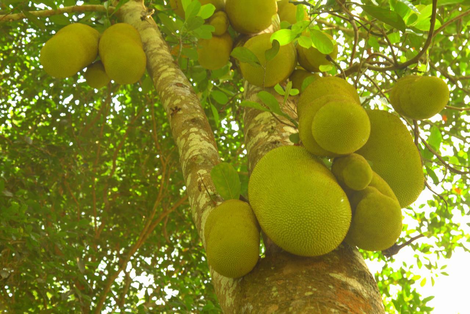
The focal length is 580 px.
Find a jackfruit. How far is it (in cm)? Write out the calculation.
Location: (299, 201)
Edges: (265, 154), (332, 249)
Span in the image = sqrt((332 - 265)^2 + (249 - 154)^2) = 116 px
Real span: about 29.7 cm
Depth = focal length * real span / span in the image = 580 * 29.7 / 116 = 148.5 cm
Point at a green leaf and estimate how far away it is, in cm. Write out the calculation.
Location: (386, 16)
Edges: (362, 5), (406, 26)
Span in the image = sqrt((406 - 362)^2 + (26 - 5)^2) = 49 px
Real span: about 14.5 cm
Depth = focal length * real span / span in the image = 580 * 14.5 / 49 = 171.6 cm
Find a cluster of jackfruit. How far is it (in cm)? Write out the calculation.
Location: (91, 45)
Edges: (41, 52), (145, 56)
Span in the image = sqrt((145 - 41)^2 + (56 - 52)^2) = 104 px
Real span: about 42.9 cm
Depth = focal length * real span / span in the image = 580 * 42.9 / 104 = 239.2 cm
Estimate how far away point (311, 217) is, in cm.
145.4
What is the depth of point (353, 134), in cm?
152.2
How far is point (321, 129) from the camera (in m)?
1.528
